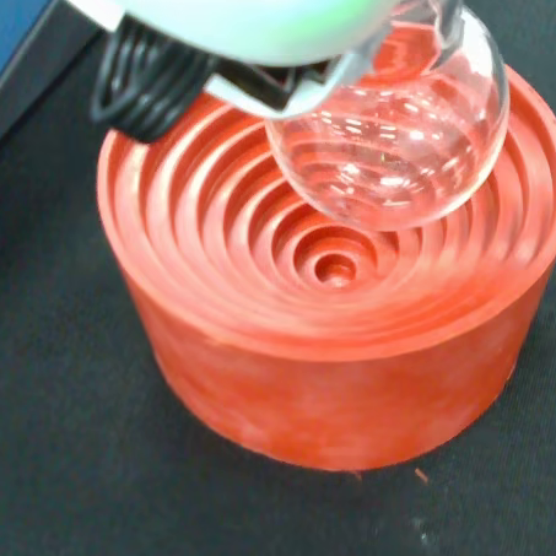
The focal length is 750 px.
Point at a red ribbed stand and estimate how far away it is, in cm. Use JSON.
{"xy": [332, 346], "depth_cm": 12.7}
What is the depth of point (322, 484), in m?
0.16
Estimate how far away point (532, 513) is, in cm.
15.7
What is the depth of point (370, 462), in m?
0.16
